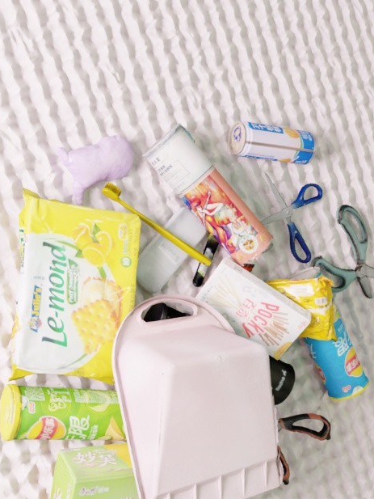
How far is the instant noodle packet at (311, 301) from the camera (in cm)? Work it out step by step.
Edges: (266, 282), (331, 282)
Physical span parallel to the image plane: about 9.9 cm
Span in the image = 331 - 266 = 65 px
Focal length: about 740 px
Distance = focal length * physical span / span in the image = 740 * 9.9 / 65 = 112.7 cm
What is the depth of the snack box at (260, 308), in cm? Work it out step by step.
Edges: (207, 278), (296, 339)
Physical span parallel to the image plane: about 15.9 cm
Span in the image = sqrt((296 - 207)^2 + (339 - 278)^2) = 108 px
Distance = focal length * physical span / span in the image = 740 * 15.9 / 108 = 108.9 cm
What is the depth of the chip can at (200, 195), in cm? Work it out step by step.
Edges: (161, 138), (258, 258)
Physical span parallel to the image plane: about 22.2 cm
Span in the image = sqrt((258 - 161)^2 + (258 - 138)^2) = 154 px
Distance = focal length * physical span / span in the image = 740 * 22.2 / 154 = 106.7 cm
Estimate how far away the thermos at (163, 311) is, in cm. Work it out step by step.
Edges: (156, 304), (291, 391)
Physical span parallel to the image plane: about 23.7 cm
Span in the image = sqrt((291 - 156)^2 + (391 - 304)^2) = 161 px
Distance = focal length * physical span / span in the image = 740 * 23.7 / 161 = 108.9 cm
